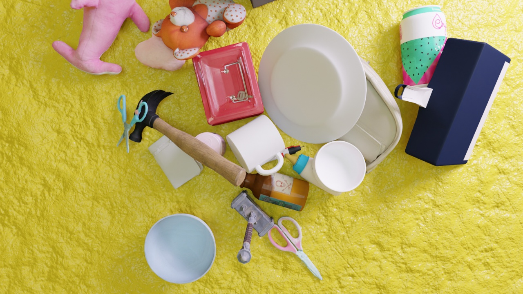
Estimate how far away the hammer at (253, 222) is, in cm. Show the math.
Edges: (241, 191), (249, 261)
Real size across the line of sight ≈ 12.9 cm
Apparent size = sqrt((249 - 241)^2 + (261 - 191)^2) = 70 px
Focal length ≈ 370 px
Distance = focal length * real size / apparent size = 370 * 12.9 / 70 = 68.2 cm
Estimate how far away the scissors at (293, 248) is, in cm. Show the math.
Edges: (267, 236), (321, 276)
Real size across the line of sight ≈ 15.1 cm
Apparent size = sqrt((321 - 267)^2 + (276 - 236)^2) = 67 px
Distance = focal length * real size / apparent size = 370 * 15.1 / 67 = 83.4 cm
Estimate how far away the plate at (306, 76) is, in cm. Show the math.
Edges: (313, 23), (313, 143)
Real size across the line of sight ≈ 24.0 cm
Apparent size = 143 - 23 = 120 px
Distance = focal length * real size / apparent size = 370 * 24.0 / 120 = 74.0 cm
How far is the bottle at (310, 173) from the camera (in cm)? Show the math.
Edges: (285, 155), (340, 193)
Real size across the line of sight ≈ 14.7 cm
Apparent size = sqrt((340 - 285)^2 + (193 - 155)^2) = 67 px
Distance = focal length * real size / apparent size = 370 * 14.7 / 67 = 81.2 cm
